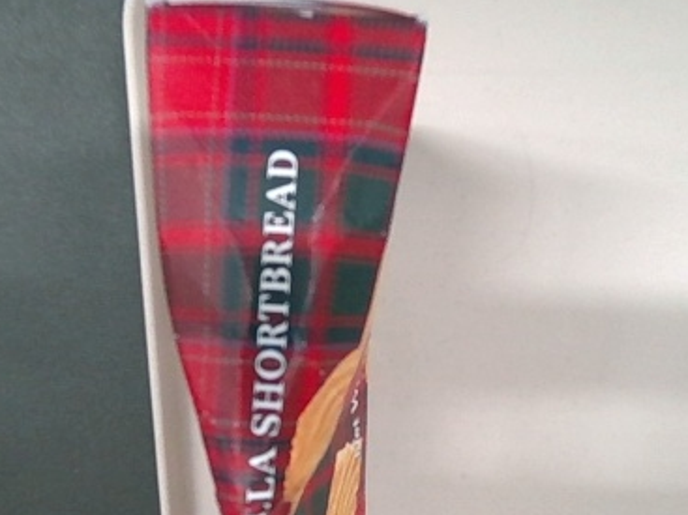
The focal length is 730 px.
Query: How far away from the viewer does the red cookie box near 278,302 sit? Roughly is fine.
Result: 10 centimetres.
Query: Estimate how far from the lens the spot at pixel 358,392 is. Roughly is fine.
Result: 21 centimetres.
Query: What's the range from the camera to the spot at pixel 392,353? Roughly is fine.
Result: 23 centimetres.
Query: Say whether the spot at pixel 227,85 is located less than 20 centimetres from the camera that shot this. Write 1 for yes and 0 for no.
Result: 1
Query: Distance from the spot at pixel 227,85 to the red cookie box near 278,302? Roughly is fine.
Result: 3 centimetres.
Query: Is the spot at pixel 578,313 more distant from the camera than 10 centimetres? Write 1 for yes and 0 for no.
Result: 1
